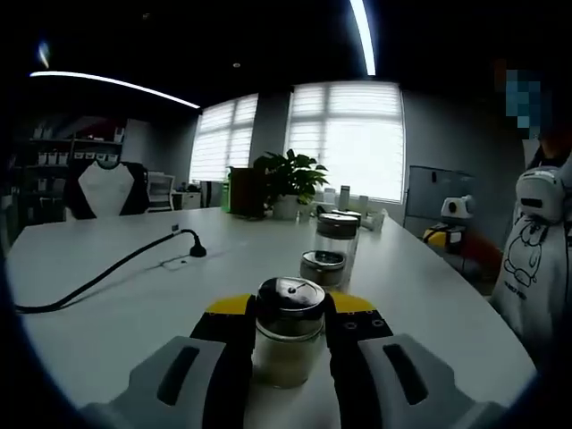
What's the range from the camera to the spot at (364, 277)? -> 34 cm
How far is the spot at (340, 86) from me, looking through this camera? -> 235 cm
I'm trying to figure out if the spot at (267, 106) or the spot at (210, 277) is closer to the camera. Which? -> The spot at (210, 277)
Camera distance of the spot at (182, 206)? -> 266 cm
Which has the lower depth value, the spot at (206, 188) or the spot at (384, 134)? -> The spot at (206, 188)
